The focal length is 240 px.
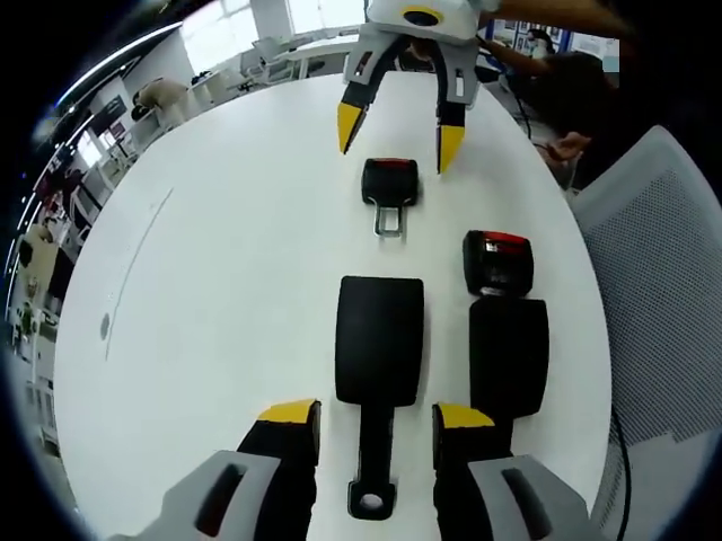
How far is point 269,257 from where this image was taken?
0.618ft

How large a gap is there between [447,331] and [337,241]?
11.0 cm

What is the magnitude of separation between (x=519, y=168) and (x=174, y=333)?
1.377 feet

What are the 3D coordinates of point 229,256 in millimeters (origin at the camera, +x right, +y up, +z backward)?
(-132, 29, -192)

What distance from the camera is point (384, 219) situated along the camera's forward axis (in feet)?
0.640

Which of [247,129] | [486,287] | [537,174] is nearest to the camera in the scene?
[486,287]

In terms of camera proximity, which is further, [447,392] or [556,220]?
[556,220]

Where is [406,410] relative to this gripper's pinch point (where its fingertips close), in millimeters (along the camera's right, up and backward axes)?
(18, -20, -22)

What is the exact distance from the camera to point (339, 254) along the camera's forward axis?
18.6 centimetres

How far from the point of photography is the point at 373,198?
0.193 m

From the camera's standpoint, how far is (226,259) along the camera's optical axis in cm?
19.1

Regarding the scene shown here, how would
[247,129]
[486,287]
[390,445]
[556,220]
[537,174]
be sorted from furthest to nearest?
[247,129]
[537,174]
[556,220]
[486,287]
[390,445]

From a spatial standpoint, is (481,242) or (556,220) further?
(556,220)

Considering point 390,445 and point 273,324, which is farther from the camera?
point 273,324

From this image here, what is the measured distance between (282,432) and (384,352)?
0.228ft

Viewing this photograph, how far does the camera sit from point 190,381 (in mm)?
146

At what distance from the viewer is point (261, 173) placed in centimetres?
23.8

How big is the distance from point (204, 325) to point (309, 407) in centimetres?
13.8

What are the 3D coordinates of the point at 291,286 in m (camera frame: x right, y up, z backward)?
(-0.062, 0.000, -0.176)

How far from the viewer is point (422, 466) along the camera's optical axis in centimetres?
12.1

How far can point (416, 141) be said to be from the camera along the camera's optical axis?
0.249 metres

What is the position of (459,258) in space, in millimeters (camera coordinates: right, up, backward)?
(69, 23, -180)

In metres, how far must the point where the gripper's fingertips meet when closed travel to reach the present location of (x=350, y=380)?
0.020

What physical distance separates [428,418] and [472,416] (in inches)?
2.38

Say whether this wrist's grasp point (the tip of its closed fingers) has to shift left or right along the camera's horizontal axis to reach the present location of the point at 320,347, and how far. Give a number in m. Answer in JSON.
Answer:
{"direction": "left", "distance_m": 0.039}

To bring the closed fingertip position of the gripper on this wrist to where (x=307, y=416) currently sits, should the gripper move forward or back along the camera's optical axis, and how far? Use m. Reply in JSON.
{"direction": "back", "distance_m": 0.030}

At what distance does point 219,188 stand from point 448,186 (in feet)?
0.881
